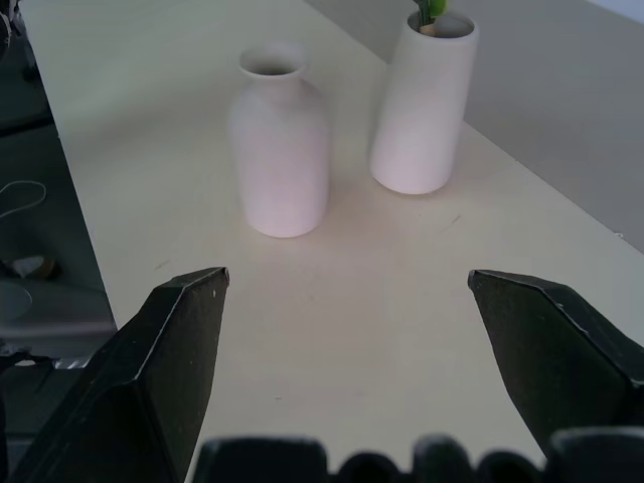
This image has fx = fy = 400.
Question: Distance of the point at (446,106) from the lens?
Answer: about 311 millimetres

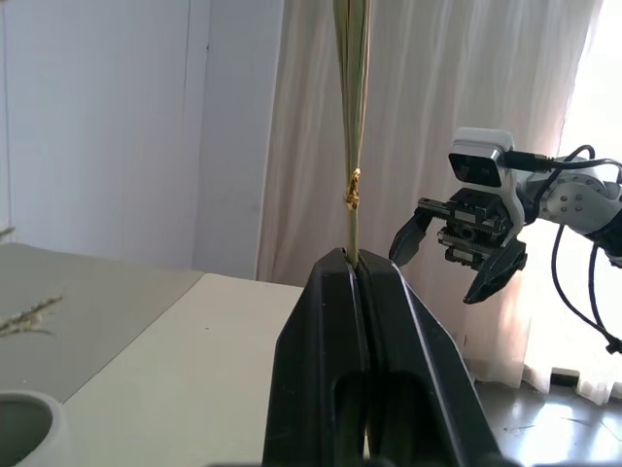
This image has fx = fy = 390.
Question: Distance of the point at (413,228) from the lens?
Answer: about 335 millimetres

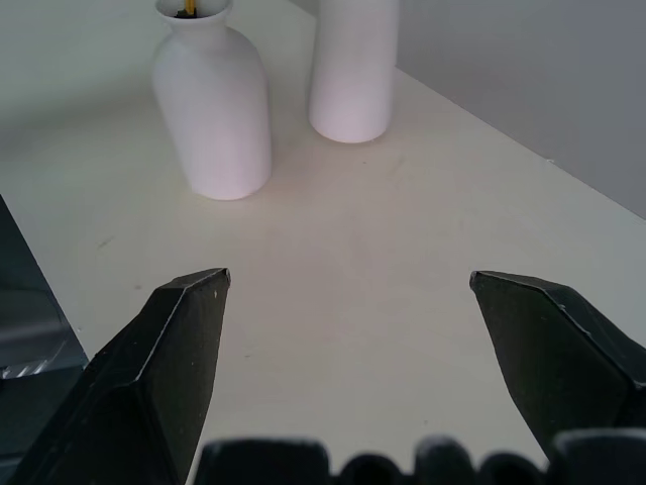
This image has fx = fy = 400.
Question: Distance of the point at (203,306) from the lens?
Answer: about 84 millimetres

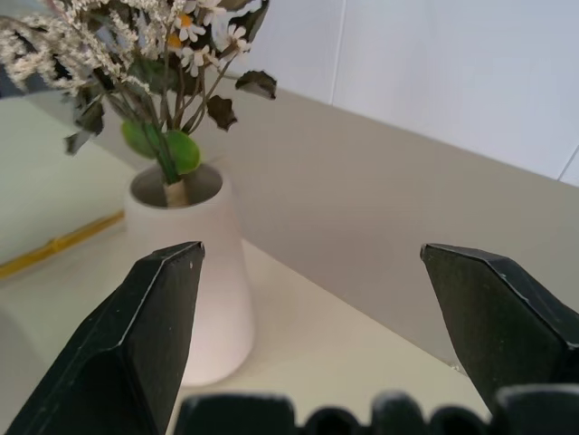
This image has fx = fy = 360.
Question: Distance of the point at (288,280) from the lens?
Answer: about 348 millimetres

